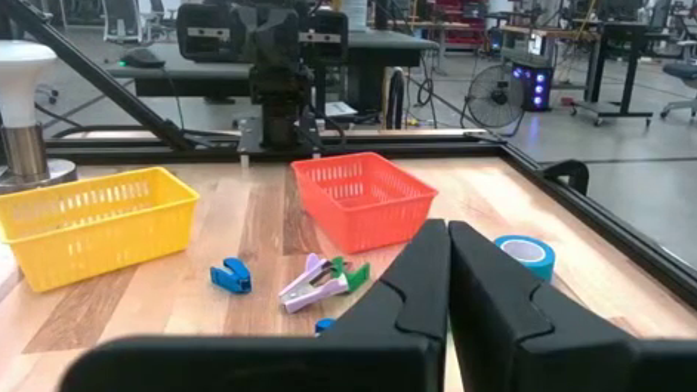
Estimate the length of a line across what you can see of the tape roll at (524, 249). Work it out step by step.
Physical span ≈ 5.5 cm
Opposite edges: (509, 235), (553, 269)
Span in the image = √((553 - 509)² + (269 - 235)²) = 56 px
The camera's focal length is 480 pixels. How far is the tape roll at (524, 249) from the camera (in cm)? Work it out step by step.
Distance from the camera = focal length × physical span / span in the image = 480 × 5.5 / 56 = 47.1 cm
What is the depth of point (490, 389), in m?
0.070
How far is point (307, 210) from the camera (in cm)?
57.7
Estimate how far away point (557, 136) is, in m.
4.304
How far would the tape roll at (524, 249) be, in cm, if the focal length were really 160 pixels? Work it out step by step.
Distance from the camera = focal length × physical span / span in the image = 160 × 5.5 / 56 = 15.7 cm
